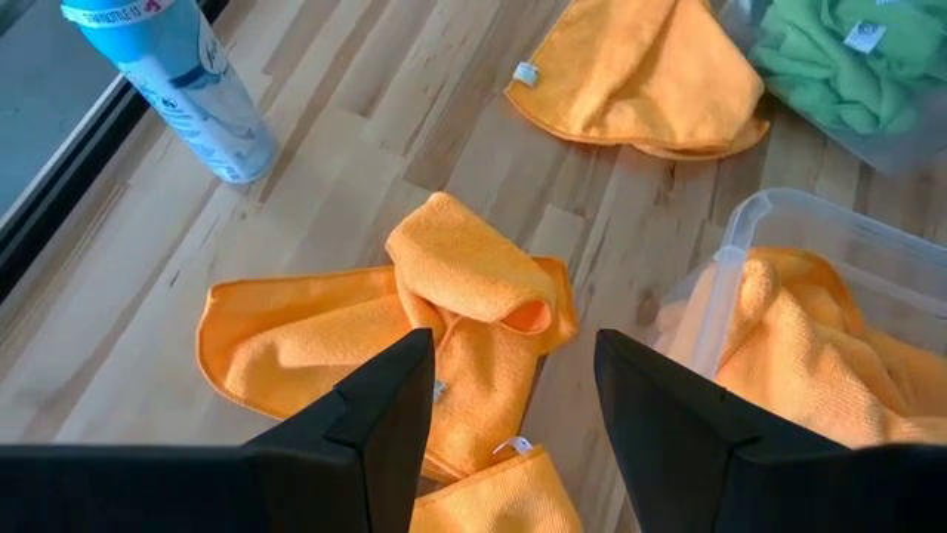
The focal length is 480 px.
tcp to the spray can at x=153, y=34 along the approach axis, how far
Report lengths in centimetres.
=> 18.8 centimetres.
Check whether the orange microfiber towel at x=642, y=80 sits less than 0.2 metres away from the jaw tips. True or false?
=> False.
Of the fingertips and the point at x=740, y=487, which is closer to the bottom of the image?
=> The point at x=740, y=487.
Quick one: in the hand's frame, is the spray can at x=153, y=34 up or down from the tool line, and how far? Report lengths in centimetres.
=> Up by 8.8 centimetres.
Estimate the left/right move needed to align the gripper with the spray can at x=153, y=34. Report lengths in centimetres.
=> Left by 18.7 centimetres.
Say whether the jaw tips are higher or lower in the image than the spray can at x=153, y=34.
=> Lower.
